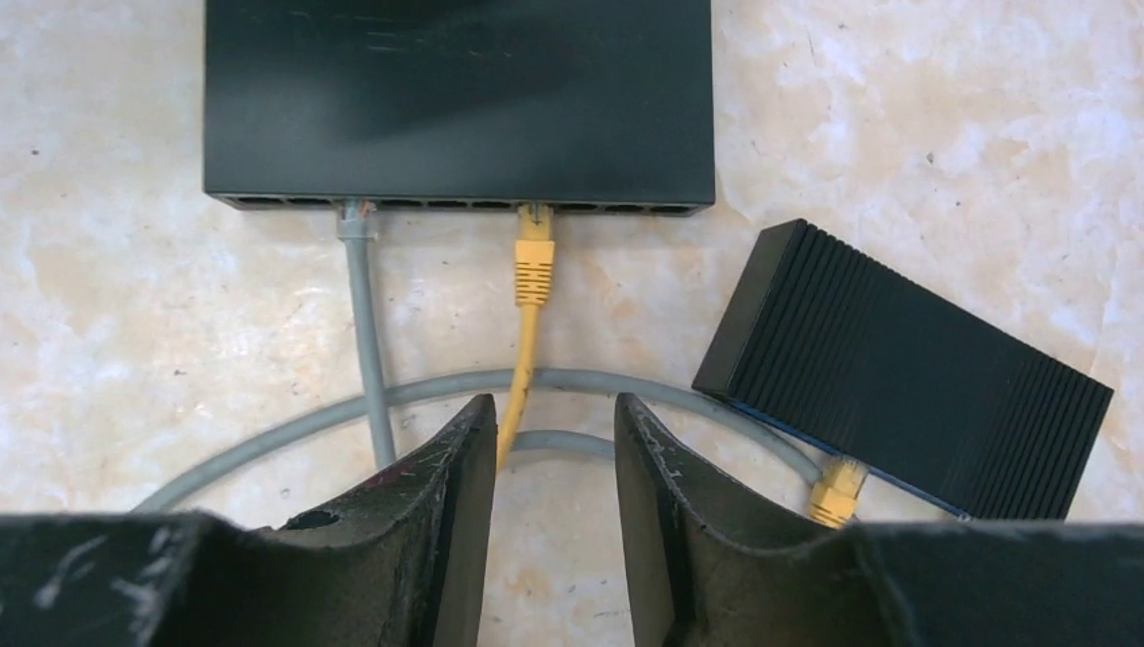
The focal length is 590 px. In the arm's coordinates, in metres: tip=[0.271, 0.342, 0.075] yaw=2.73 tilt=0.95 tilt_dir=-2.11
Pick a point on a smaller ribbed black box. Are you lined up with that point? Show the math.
Smaller ribbed black box: at (847, 357)
Where the gripper would land, going straight down: (531, 396)
Offset right in the image ≈ 0.105 m
Offset up in the image ≈ 0.013 m
Image right, in the arm's axes = (cos(yaw), sin(yaw)) = (cos(2.73), sin(2.73)) = (-0.916, 0.400)
Image up, in the arm's axes = (-sin(yaw), cos(yaw)) = (-0.400, -0.916)
Move = offset right * image right + offset up * image up = 0.105 * (-0.916, 0.400) + 0.013 * (-0.400, -0.916) = (-0.101, 0.030) m
Goal = tip + move = (0.271, 0.342) + (-0.101, 0.030) = (0.170, 0.372) m
Length of the move = sqrt((-0.101)^2 + 0.030^2) = 0.105 m
Lined up (within 0.02 m)? 0.105 >= 0.02, so no
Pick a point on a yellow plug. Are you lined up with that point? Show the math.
Yellow plug: at (835, 491)
Where the gripper would land, going straight down: (531, 396)
Offset right in the image ≈ 0.107 m
Offset up in the image ≈ -0.034 m
Image right, in the arm's axes = (cos(yaw), sin(yaw)) = (cos(2.73), sin(2.73)) = (-0.916, 0.400)
Image up, in the arm's axes = (-sin(yaw), cos(yaw)) = (-0.400, -0.916)
Move = offset right * image right + offset up * image up = 0.107 * (-0.916, 0.400) + (-0.034) * (-0.400, -0.916) = (-0.084, 0.074) m
Goal = tip + move = (0.271, 0.342) + (-0.084, 0.074) = (0.187, 0.416) m
Length of the move = sqrt((-0.084)^2 + 0.074^2) = 0.112 m
Lined up (within 0.02 m)? 0.112 >= 0.02, so no
